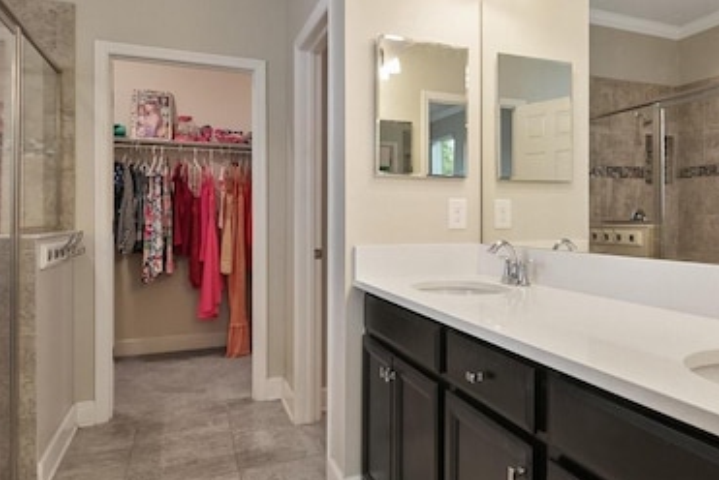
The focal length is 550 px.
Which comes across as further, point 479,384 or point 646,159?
point 646,159

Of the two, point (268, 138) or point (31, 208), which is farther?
point (268, 138)

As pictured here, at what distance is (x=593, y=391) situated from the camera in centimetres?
89

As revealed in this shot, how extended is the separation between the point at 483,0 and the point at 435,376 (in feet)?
5.34

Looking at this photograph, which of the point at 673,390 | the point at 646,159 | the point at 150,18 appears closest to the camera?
the point at 673,390

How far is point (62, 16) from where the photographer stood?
10.6ft

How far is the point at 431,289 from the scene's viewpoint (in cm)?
204

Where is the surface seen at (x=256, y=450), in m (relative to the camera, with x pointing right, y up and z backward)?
(-0.47, -1.02, -2.85)

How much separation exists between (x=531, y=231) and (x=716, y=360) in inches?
45.2

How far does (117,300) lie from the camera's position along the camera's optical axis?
480 cm

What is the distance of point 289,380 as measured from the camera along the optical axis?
3.44 meters

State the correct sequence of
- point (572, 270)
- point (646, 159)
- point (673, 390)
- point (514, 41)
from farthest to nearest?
point (514, 41) > point (572, 270) > point (646, 159) > point (673, 390)

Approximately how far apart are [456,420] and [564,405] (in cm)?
47

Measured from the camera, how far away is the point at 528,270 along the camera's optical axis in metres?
2.01

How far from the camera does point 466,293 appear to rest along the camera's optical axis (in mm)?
2062

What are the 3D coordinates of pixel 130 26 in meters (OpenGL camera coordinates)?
(-1.23, 1.20, -3.33)

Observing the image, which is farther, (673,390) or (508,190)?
(508,190)

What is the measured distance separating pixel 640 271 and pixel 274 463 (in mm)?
1919

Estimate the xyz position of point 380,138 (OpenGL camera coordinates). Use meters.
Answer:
(0.10, 0.40, -2.19)

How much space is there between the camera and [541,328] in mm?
1183

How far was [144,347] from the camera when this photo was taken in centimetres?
484

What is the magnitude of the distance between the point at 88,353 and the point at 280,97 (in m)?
1.79

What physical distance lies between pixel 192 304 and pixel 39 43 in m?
2.37
